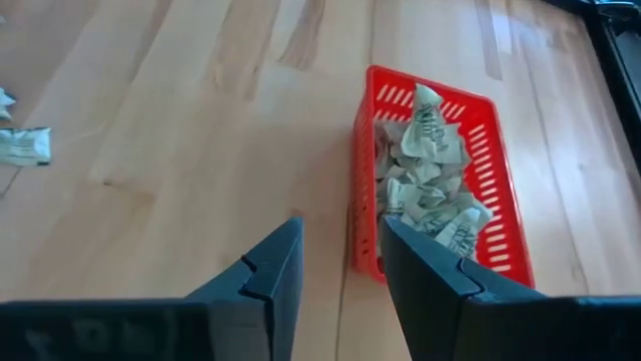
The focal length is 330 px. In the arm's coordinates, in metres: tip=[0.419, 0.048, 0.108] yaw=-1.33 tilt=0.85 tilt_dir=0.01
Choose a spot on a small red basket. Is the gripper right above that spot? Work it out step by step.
Small red basket: at (468, 109)
Spot straight below the gripper: (290, 287)
Offset right in the image ≈ 0.132 m
Offset up in the image ≈ 0.135 m
Image right, in the arm's axes = (cos(yaw), sin(yaw)) = (cos(-1.33), sin(-1.33)) = (0.238, -0.971)
Image up, in the arm's axes = (-sin(yaw), cos(yaw)) = (0.971, 0.238)
Move = offset right · image right + offset up · image up = 0.132 · (0.238, -0.971) + 0.135 · (0.971, 0.238) = (0.163, -0.096) m
New position = tip + move = (0.419, 0.048) + (0.163, -0.096) = (0.582, -0.048) m
Distance to move = √(0.163² + (-0.096)²) = 0.189 m
Lined up (within 0.02 m)? 0.189 ≥ 0.02, so no
